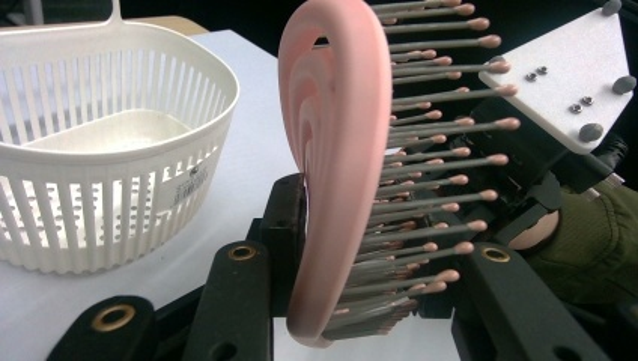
The depth at the spot at pixel <145, 285> is 204 millimeters.
In the comparison between the spot at pixel <45, 47> and the spot at pixel <518, 100>, the closer to the camera is the spot at pixel <518, 100>.
The camera sees the spot at pixel <601, 247> at a depth of 230 millimeters.
Of the spot at pixel <474, 203> and the spot at pixel <205, 185>, the camera is closer to the spot at pixel <474, 203>.
The spot at pixel <197, 253> lies at roughly 234 millimeters from the camera.
Taking depth into account, the spot at pixel <145, 285> and the spot at pixel <518, 100> are 227 millimeters apart.
